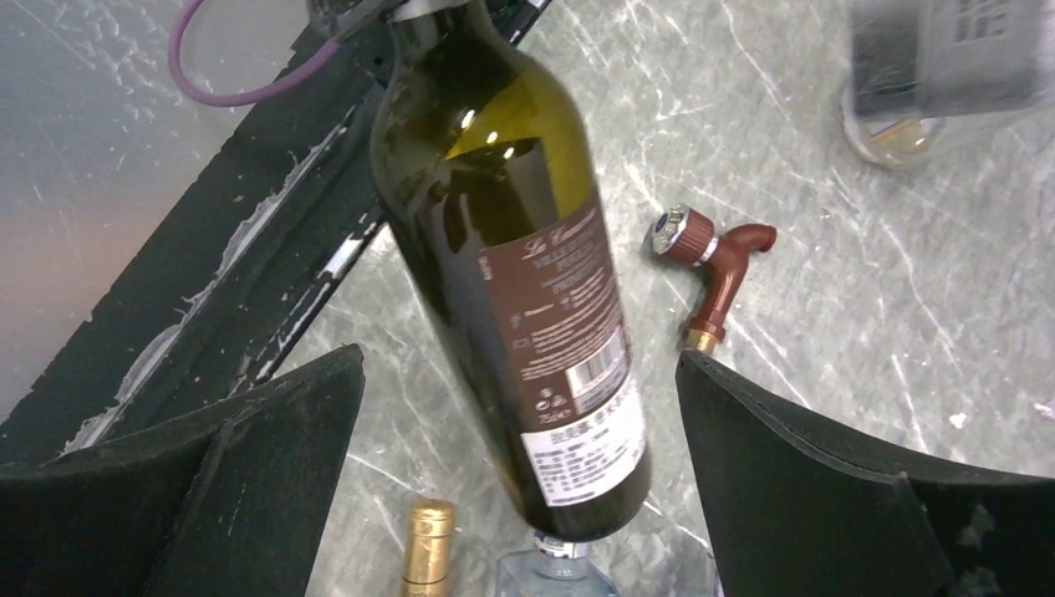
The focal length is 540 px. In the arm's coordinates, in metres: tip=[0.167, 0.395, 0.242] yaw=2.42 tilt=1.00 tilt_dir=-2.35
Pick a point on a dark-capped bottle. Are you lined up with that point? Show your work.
Dark-capped bottle: pixel (482, 164)
Where the gripper would land if lowered straight down: (511, 363)
Offset right in the image ≈ -0.011 m
Offset up in the image ≈ 0.056 m
Image right, in the arm's axes = (cos(yaw), sin(yaw)) = (cos(2.42), sin(2.42)) = (-0.751, 0.661)
Image up, in the arm's axes = (-sin(yaw), cos(yaw)) = (-0.661, -0.751)
Move = offset right × image right + offset up × image up = -0.011 × (-0.751, 0.661) + 0.056 × (-0.661, -0.751) = (-0.029, -0.049) m
Goal = tip + move = (0.167, 0.395) + (-0.029, -0.049) = (0.138, 0.346) m
Distance to move = √((-0.029)² + (-0.049)²) = 0.057 m
Lined up (within 0.02 m)? 0.057 ≥ 0.02, so no
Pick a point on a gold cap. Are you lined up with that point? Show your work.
Gold cap: pixel (427, 560)
Where the gripper would land if lowered straight down: (511, 363)
Offset right in the image ≈ -0.043 m
Offset up in the image ≈ -0.115 m
Image right, in the arm's axes = (cos(yaw), sin(yaw)) = (cos(2.42), sin(2.42)) = (-0.751, 0.661)
Image up, in the arm's axes = (-sin(yaw), cos(yaw)) = (-0.661, -0.751)
Move = offset right × image right + offset up × image up = -0.043 × (-0.751, 0.661) + (-0.115) × (-0.661, -0.751) = (0.108, 0.058) m
Goal = tip + move = (0.167, 0.395) + (0.108, 0.058) = (0.275, 0.453) m
Distance to move = √(0.108² + 0.058²) = 0.123 m
Lined up (within 0.02 m)? 0.123 ≥ 0.02, so no
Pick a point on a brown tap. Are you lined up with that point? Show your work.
Brown tap: pixel (687, 241)
Where the gripper would land if lowered straight down: (511, 363)
Offset right in the image ≈ 0.124 m
Offset up in the image ≈ 0.081 m
Image right, in the arm's axes = (cos(yaw), sin(yaw)) = (cos(2.42), sin(2.42)) = (-0.751, 0.661)
Image up, in the arm's axes = (-sin(yaw), cos(yaw)) = (-0.661, -0.751)
Move = offset right × image right + offset up × image up = 0.124 × (-0.751, 0.661) + 0.081 × (-0.661, -0.751) = (-0.147, 0.021) m
Goal = tip + move = (0.167, 0.395) + (-0.147, 0.021) = (0.020, 0.416) m
Distance to move = √((-0.147)² + 0.021²) = 0.148 m
Lined up (within 0.02 m)? 0.148 ≥ 0.02, so no
